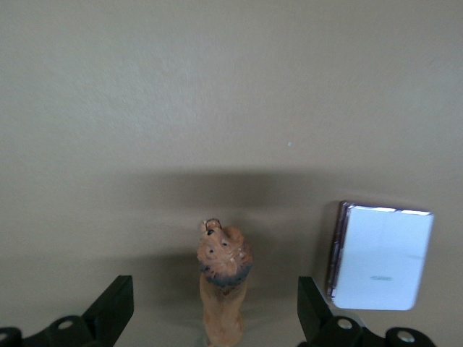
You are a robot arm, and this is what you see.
Aiming the tool tip at the lion statue at (223, 285) without moving forward requires 0.4 cm to the right and 0.2 cm down.
